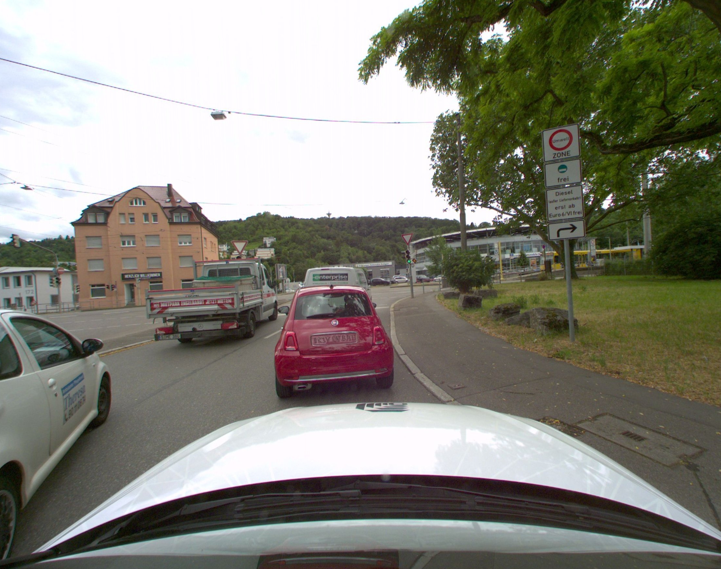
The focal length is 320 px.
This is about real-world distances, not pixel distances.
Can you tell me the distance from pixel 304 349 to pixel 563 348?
426 cm

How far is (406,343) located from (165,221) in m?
51.0

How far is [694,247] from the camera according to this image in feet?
58.1

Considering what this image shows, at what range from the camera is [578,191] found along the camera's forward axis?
5470mm

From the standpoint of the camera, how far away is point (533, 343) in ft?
19.5

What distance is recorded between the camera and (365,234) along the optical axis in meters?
36.5

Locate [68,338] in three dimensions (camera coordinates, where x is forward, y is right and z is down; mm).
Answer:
(3279, -2862, 523)

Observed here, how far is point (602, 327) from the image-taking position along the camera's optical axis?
650 centimetres

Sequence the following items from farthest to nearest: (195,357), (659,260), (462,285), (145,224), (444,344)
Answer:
(145,224), (659,260), (462,285), (195,357), (444,344)

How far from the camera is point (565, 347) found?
5.20 m

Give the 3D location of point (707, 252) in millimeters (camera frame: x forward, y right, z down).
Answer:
(16955, 19881, -1837)

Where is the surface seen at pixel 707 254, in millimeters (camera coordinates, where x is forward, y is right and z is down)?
(16998, 19908, -1677)

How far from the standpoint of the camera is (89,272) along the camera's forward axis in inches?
1797

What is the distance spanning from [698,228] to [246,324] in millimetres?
24561

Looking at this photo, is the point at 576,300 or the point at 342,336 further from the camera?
the point at 576,300

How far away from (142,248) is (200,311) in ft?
157

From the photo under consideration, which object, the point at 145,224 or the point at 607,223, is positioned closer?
the point at 607,223

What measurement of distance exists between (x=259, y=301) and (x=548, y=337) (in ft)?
26.3

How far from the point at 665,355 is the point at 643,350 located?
0.33 metres

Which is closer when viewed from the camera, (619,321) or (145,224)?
(619,321)

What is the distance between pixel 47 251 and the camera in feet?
90.1

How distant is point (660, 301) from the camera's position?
9.19m

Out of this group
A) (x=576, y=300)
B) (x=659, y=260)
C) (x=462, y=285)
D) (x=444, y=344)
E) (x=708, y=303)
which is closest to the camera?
(x=444, y=344)
